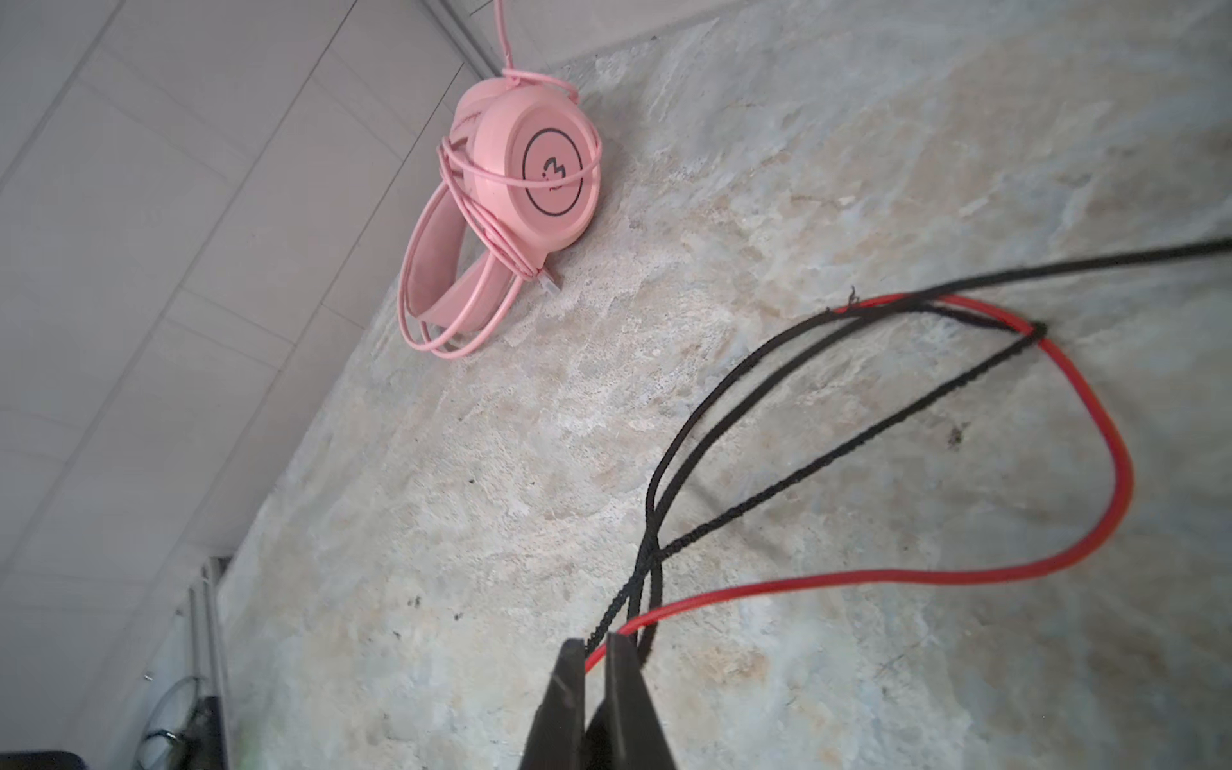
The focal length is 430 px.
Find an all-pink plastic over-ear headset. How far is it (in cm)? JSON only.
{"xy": [520, 151], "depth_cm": 28.5}
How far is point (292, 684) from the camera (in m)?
0.36
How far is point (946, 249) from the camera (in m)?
0.19
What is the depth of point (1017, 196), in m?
0.18
